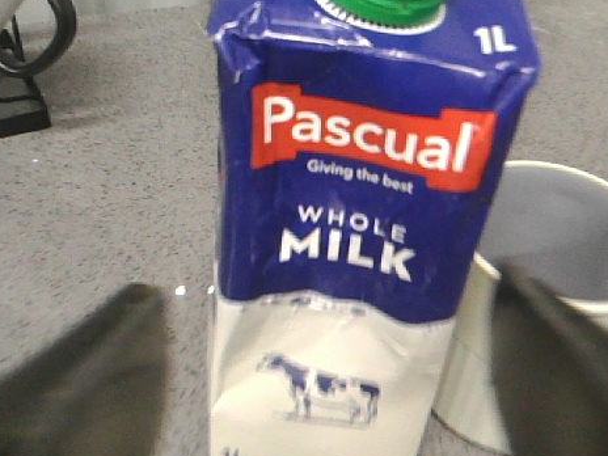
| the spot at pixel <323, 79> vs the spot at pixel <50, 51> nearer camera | the spot at pixel <323, 79> |
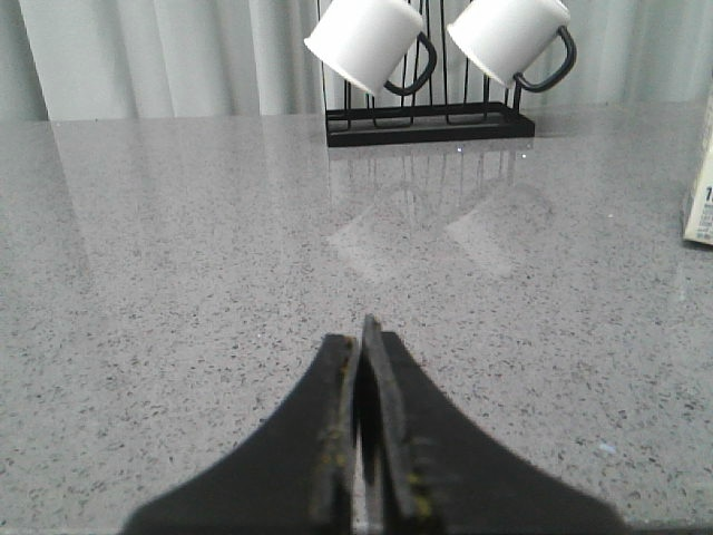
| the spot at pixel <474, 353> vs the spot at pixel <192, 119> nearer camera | the spot at pixel <474, 353> |
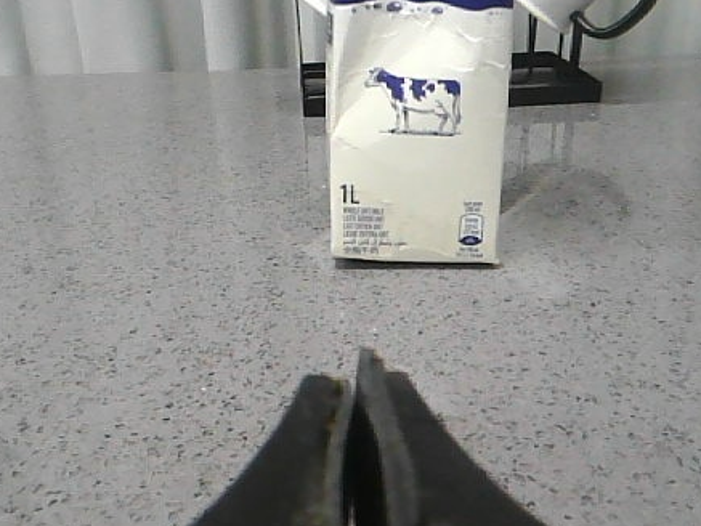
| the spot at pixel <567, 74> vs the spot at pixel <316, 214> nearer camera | the spot at pixel <316, 214> |
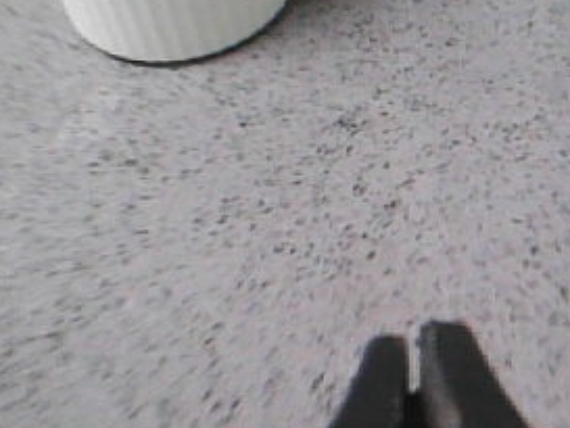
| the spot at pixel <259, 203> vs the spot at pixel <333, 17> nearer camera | the spot at pixel <259, 203> |
